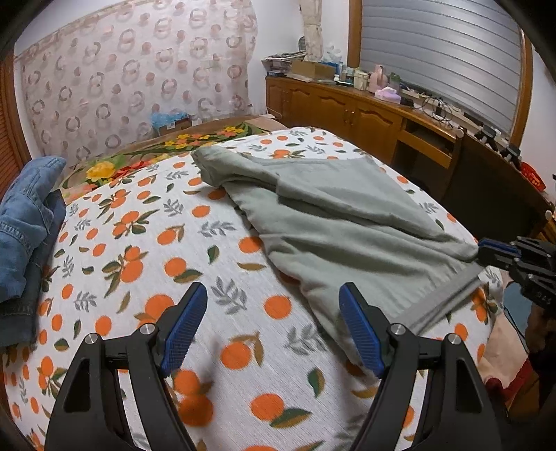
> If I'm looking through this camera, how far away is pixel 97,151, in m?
1.333 m
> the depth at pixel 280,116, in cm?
187.8 cm
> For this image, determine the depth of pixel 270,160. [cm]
30.0 cm
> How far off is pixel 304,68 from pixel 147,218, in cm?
181.8 cm
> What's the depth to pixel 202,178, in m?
0.247 m
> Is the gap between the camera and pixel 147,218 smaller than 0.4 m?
Yes
